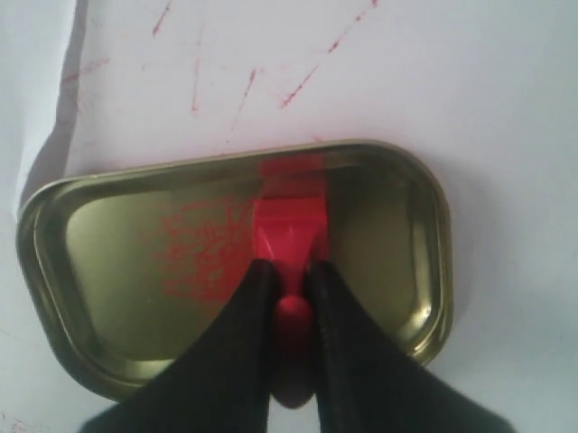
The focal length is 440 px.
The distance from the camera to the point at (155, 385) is 0.073 metres.
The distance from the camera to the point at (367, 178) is 0.133 metres.
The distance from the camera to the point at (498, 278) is 0.142 metres.
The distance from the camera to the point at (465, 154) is 0.131 metres.
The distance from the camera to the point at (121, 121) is 0.134 metres.
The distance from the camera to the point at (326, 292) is 0.101 metres.
